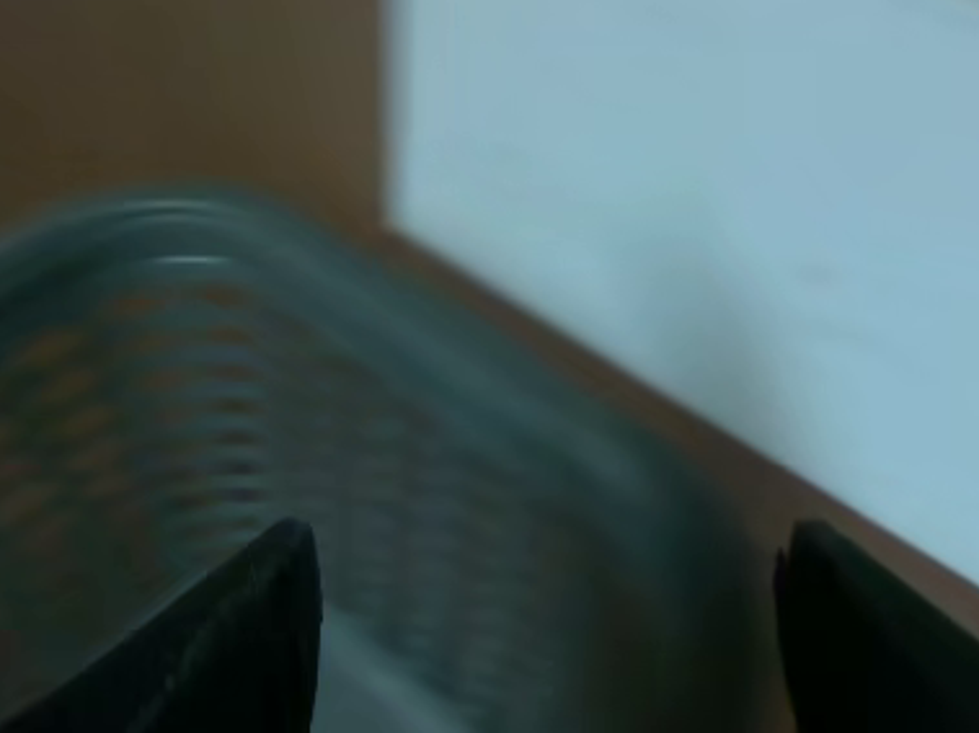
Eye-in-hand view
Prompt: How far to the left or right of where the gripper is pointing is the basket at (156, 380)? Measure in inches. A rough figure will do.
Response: About 7 inches left.

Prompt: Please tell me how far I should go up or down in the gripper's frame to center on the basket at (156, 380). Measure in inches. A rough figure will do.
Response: The gripper should go 5 inches down.

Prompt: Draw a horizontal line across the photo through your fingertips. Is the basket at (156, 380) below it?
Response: No.

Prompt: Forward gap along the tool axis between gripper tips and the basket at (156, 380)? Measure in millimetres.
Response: Roughly 242 millimetres.

